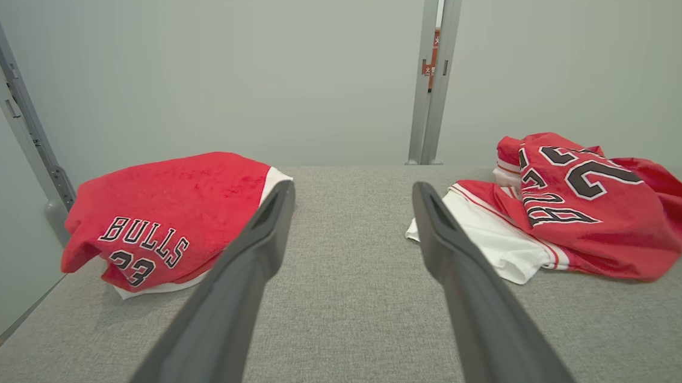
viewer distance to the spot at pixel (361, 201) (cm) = 38
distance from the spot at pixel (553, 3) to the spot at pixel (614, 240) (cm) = 61
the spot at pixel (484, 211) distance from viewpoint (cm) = 34
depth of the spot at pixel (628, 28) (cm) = 62
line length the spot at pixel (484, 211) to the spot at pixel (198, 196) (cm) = 32
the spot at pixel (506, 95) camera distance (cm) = 70
